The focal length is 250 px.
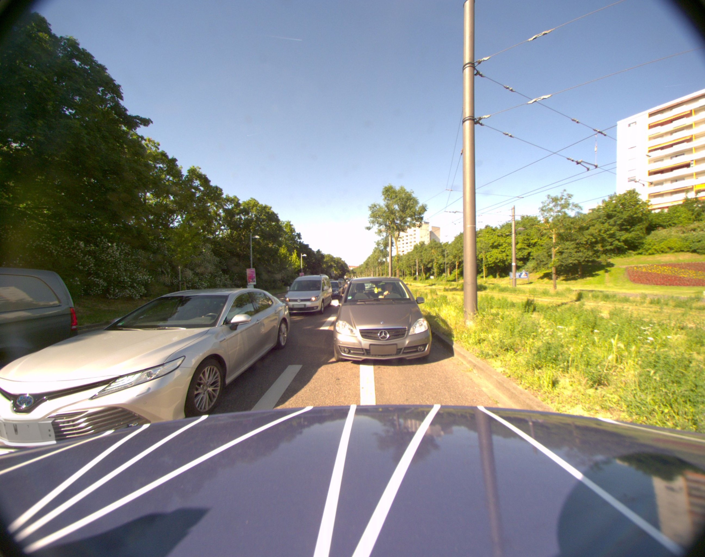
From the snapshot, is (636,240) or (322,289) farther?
(636,240)

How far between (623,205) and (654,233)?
5.90 metres

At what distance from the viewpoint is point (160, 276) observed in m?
19.5

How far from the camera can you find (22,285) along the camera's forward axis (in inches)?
138

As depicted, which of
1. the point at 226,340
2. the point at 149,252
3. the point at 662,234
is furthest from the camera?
the point at 662,234

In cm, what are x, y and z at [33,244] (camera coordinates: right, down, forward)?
(-1532, -178, 1185)

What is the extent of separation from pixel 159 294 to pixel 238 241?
1746 centimetres

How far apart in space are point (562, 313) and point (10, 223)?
19.4 metres

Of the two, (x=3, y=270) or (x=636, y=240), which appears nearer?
(x=3, y=270)

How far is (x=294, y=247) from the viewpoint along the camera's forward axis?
201ft

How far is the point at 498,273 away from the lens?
165 ft

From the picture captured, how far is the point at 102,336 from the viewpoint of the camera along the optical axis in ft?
11.5

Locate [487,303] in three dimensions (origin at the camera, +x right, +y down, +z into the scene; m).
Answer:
(5.59, 0.93, 10.38)

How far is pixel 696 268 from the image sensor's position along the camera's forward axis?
1105 inches

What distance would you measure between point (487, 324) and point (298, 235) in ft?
182

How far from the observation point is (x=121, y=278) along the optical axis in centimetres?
1458

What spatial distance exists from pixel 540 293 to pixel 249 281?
2466cm

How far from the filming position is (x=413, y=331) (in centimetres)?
430

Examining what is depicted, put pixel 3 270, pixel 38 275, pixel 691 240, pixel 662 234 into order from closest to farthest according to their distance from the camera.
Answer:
pixel 3 270
pixel 38 275
pixel 691 240
pixel 662 234

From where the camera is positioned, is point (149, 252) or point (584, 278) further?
point (584, 278)

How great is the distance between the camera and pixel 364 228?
21164 millimetres

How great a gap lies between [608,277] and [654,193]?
50.0 m

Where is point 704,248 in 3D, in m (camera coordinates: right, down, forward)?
(43.03, -4.01, 30.35)
